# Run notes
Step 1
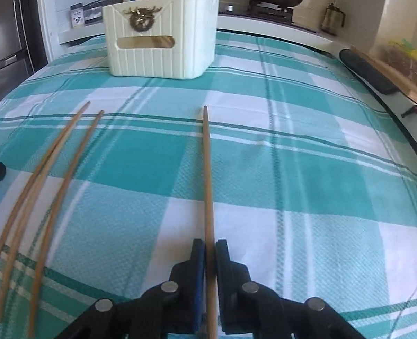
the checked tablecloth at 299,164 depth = 18.2 cm
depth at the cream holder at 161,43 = 25.5 cm
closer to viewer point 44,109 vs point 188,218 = point 188,218
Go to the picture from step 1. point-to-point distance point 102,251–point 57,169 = 9.9 cm
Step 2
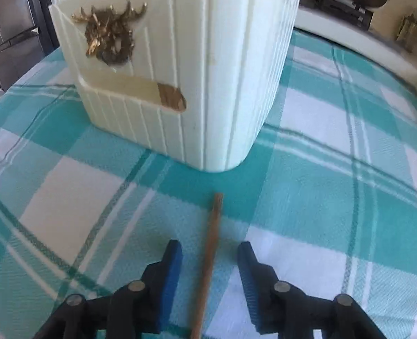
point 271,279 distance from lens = 7.9 cm
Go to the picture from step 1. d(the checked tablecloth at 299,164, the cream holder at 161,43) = 23.8 cm
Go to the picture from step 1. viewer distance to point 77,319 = 4.9 cm
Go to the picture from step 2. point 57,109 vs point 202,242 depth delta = 7.7 cm
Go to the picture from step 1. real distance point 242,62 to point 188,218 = 34.0 cm
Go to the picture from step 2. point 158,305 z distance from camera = 6.5 cm
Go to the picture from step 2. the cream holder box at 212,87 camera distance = 9.4 cm
